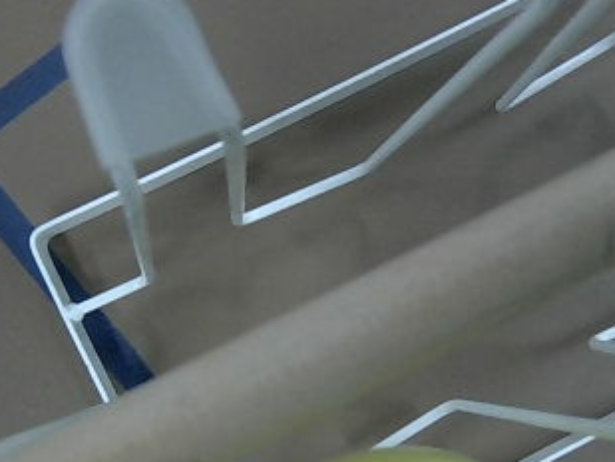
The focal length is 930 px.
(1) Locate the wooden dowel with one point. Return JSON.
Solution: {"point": [484, 251]}
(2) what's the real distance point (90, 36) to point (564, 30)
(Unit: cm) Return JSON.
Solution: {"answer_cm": 19.8}
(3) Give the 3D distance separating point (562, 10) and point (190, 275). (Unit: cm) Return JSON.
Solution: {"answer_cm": 14.0}
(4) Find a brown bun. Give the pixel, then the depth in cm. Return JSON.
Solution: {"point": null, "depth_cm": null}
